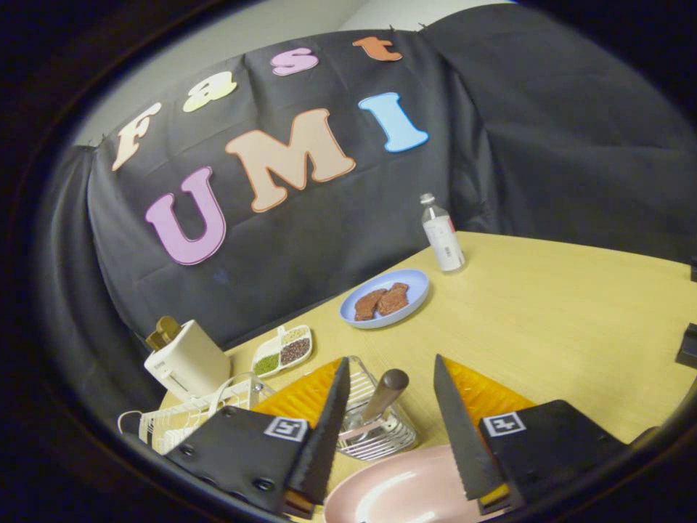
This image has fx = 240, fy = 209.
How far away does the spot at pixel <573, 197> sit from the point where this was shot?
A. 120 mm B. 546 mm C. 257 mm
B
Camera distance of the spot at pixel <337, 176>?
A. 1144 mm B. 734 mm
B
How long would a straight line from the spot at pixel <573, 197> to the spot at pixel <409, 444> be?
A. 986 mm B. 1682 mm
A
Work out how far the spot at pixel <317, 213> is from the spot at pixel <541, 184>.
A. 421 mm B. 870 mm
B
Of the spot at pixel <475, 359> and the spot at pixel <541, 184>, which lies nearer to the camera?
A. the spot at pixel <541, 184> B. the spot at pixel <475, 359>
B
